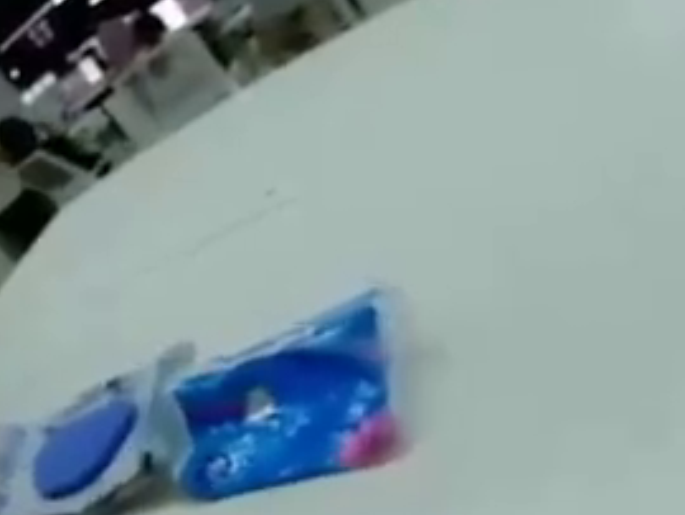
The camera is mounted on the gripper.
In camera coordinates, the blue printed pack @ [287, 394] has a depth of 280 mm.
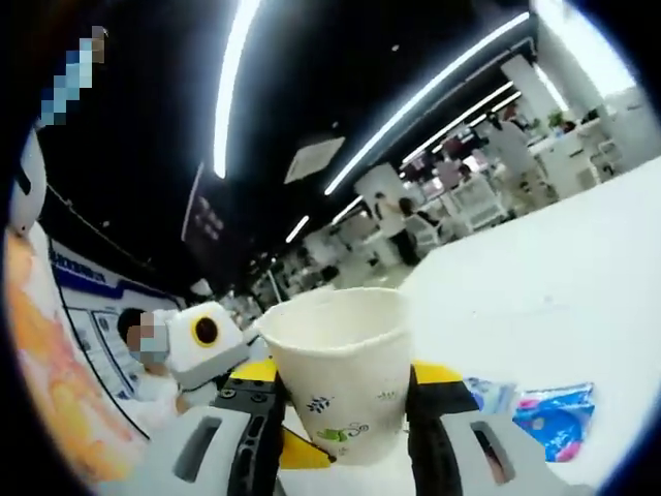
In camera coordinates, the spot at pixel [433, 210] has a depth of 3448 mm.
